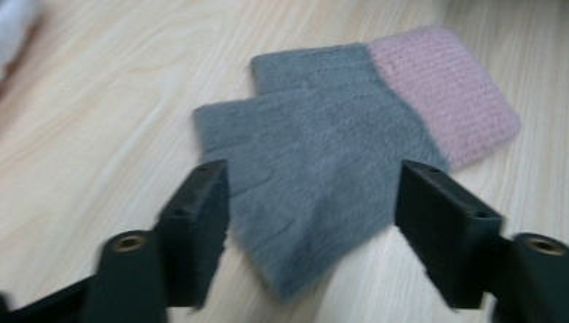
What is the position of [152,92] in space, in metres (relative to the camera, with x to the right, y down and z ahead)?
(-0.067, -0.035, 0.161)

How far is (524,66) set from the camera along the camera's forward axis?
0.199 meters

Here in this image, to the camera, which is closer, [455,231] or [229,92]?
[455,231]

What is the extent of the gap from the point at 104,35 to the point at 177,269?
0.159 metres

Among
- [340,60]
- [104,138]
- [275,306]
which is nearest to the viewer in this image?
[275,306]

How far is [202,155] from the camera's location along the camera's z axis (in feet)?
0.466

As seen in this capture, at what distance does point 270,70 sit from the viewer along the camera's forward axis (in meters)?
0.166

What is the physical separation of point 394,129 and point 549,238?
8.7 cm

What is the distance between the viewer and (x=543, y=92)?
191 mm

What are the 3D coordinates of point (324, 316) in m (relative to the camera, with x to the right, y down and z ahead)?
(0.016, 0.060, 0.122)

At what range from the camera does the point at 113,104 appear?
6.10 inches

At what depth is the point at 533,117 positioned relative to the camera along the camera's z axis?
0.181m

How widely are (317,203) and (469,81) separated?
0.103 meters

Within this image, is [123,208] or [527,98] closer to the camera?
[123,208]

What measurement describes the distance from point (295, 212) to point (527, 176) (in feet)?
0.414

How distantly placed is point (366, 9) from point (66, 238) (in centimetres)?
20.9

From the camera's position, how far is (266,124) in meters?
0.150

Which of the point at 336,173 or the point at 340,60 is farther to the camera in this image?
the point at 340,60

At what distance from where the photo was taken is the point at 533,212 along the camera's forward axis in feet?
0.501

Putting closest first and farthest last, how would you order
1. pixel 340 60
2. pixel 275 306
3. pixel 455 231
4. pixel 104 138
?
pixel 455 231 → pixel 275 306 → pixel 104 138 → pixel 340 60

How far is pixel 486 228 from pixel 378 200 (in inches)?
2.84

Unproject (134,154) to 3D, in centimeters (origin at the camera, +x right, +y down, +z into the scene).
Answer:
(-6.8, -0.3, 14.4)

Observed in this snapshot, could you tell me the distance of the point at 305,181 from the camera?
137 millimetres
